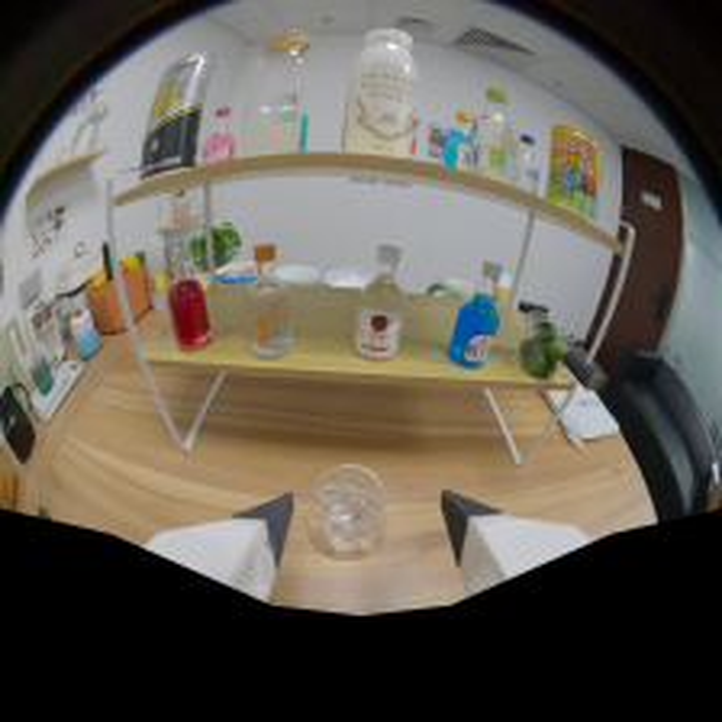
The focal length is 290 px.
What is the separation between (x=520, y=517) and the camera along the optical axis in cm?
27.9

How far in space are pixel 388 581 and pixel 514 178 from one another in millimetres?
381

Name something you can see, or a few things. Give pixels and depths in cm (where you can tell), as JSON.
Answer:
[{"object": "glass", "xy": [346, 507]}, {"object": "wooden table", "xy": [195, 468], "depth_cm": 30.1}]

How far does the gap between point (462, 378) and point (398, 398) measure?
217 mm

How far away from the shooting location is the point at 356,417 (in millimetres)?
410

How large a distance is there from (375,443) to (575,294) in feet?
9.176

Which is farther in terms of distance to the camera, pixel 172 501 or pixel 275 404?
pixel 275 404

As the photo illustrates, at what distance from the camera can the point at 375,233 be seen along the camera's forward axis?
6.111 feet

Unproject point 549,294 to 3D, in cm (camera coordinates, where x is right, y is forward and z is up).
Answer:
(173.0, 211.0, 62.7)

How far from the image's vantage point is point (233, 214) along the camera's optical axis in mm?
1713

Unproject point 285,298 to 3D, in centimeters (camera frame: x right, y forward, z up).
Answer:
(-6.2, 22.0, 5.3)

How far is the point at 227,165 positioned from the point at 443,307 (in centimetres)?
31.5

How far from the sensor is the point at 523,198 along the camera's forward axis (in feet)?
0.486

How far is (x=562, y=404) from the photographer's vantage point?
0.268 metres

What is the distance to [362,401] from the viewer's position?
0.440 metres

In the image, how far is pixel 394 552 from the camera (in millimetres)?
249

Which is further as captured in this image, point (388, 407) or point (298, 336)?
point (388, 407)

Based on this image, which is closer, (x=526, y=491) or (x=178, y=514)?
(x=178, y=514)
